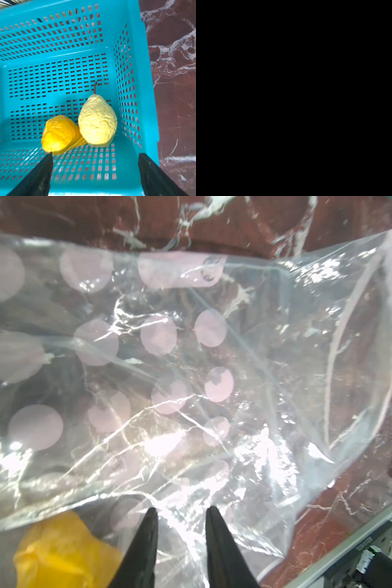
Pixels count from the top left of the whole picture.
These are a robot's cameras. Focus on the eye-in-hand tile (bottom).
From the end effector fingertips to the bag at <174, 365> it is 0.093 m.
The left/right gap between the gripper fingers and the pear at <58, 552> measures 0.071 m to the left.
The forward offset of the pear at <58, 552> from the gripper's fingertips along the gripper's axis is 0.011 m.
To bring the jaws onto the pear at <58, 552> vertically in the wrist view, the gripper should travel 0.046 m down.
